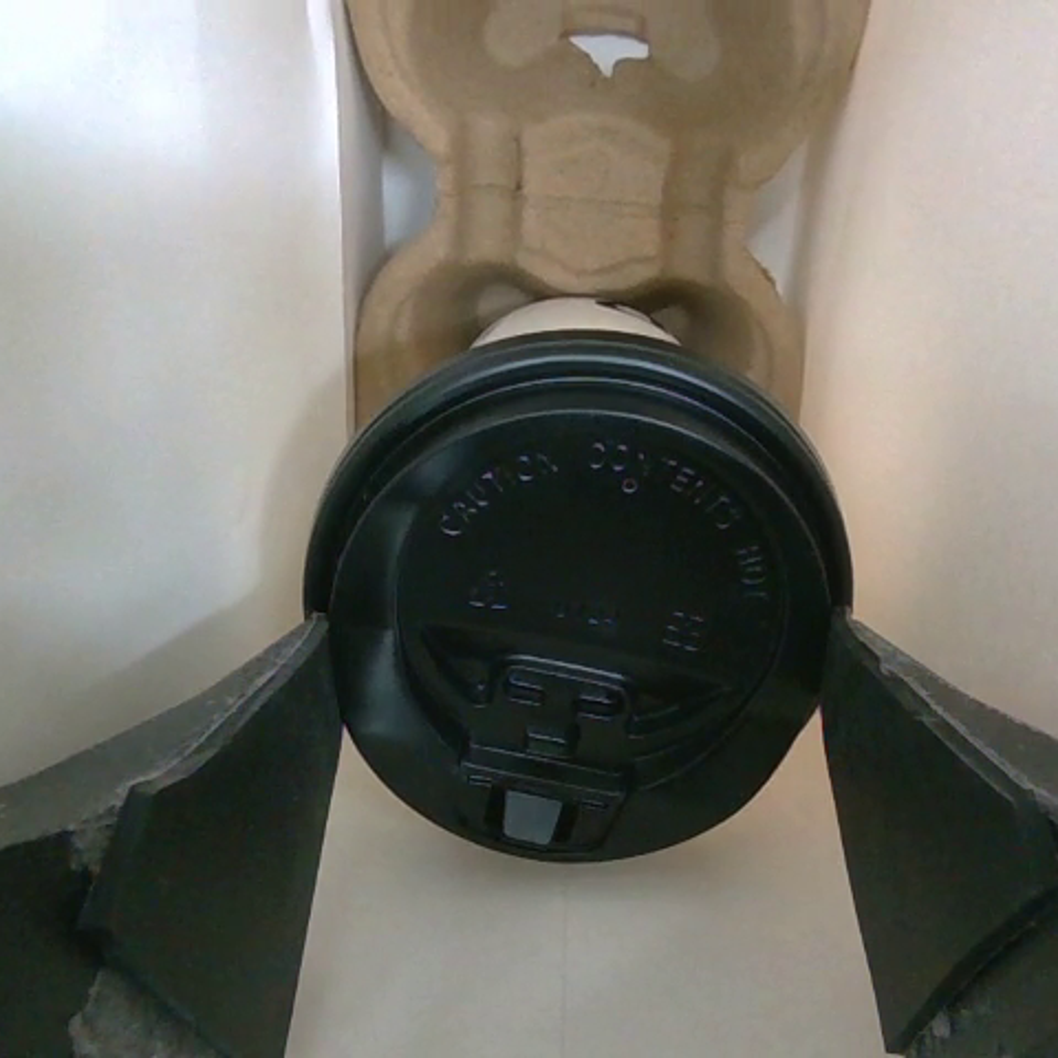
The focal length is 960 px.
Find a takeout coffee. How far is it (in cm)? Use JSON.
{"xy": [576, 596], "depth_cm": 13.7}
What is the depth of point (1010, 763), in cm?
8.9
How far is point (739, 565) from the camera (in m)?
0.13
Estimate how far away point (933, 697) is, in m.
0.11
